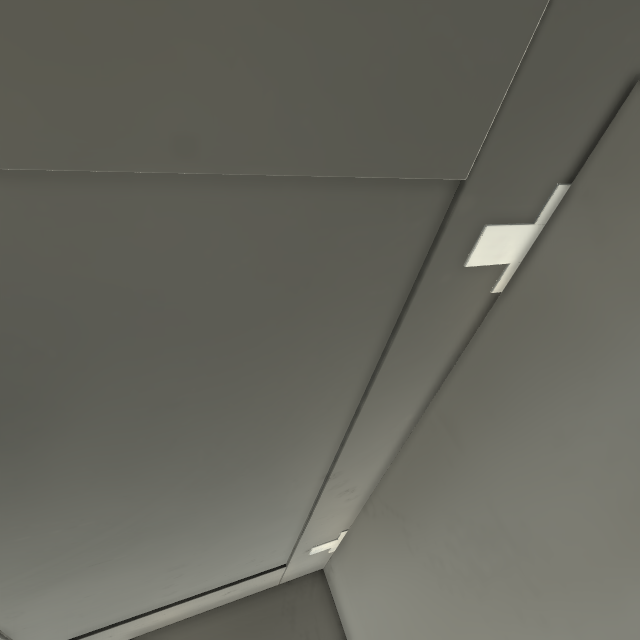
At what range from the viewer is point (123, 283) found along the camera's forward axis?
14.3cm

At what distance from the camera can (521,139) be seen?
15.6 centimetres

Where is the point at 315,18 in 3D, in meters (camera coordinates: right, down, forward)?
(-0.001, -0.074, 0.106)

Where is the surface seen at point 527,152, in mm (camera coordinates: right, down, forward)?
(78, -63, 162)

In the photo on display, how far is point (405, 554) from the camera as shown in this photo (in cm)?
33.6

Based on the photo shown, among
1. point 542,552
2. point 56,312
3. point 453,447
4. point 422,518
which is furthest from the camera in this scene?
point 422,518

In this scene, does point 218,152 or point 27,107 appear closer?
point 27,107

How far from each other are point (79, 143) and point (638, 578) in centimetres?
24.6

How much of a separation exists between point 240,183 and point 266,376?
0.103 meters

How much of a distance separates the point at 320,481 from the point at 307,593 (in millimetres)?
249

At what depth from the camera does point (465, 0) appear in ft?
0.378

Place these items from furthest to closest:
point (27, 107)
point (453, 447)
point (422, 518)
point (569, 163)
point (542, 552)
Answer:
point (422, 518), point (453, 447), point (542, 552), point (569, 163), point (27, 107)

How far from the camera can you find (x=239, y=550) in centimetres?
37.6

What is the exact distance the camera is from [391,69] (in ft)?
0.398

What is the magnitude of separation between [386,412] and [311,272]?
14.1 centimetres

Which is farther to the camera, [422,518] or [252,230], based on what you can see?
[422,518]

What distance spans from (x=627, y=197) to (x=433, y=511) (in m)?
0.225

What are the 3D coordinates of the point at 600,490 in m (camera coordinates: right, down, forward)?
(0.119, 0.072, 0.183)

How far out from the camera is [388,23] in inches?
4.43

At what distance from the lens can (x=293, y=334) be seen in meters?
0.193

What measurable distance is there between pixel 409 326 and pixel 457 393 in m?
0.070

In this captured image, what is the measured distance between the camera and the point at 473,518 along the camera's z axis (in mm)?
259

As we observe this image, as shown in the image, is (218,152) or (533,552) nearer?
(218,152)
